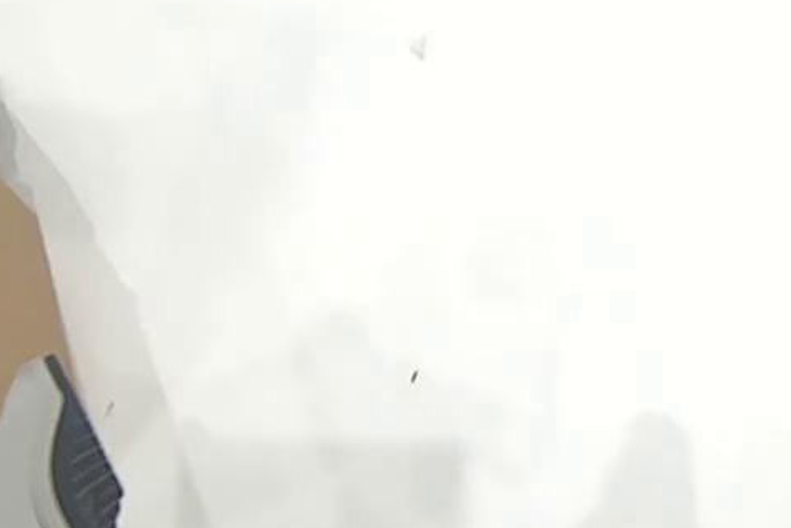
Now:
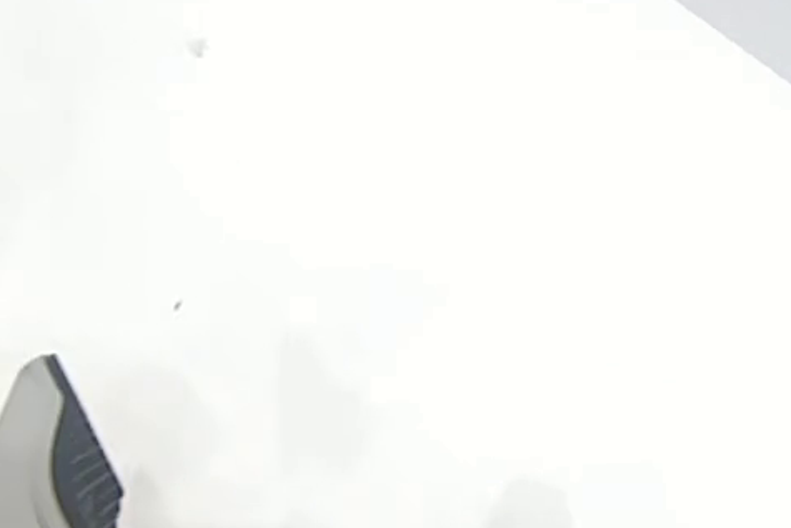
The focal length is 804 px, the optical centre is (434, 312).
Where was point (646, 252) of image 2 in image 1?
out of view
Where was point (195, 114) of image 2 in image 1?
[419, 124]
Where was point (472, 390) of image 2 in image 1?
[769, 473]
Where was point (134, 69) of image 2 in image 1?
[346, 71]
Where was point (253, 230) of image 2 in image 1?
[495, 270]
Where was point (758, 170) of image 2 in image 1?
out of view
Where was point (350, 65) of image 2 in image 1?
[598, 53]
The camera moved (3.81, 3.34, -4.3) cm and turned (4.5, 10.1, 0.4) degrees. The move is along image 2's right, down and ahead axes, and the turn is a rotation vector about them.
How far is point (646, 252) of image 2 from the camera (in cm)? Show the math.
Match in image 1: out of view, so can't triangulate
Depth ~ 30.2 cm
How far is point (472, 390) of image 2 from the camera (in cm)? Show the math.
Match in image 1: (769, 473)
Lens distortion: small
With the camera's turn undone = (769, 473) rotated by (-4.5, -10.1, -0.4) degrees = (618, 527)
Shift in x = 618 - 472 = 146 px
Pixels from centre = 618 - 434 = 184 px
Depth = (focal length * move right - pixels from centre * move ahead) / shift = (804 * 3.81 - 184 * (-4.3)) / 146 = (3063.24 - (-791.2)) / 146 = 3854.44 / 146 = 26.4 cm
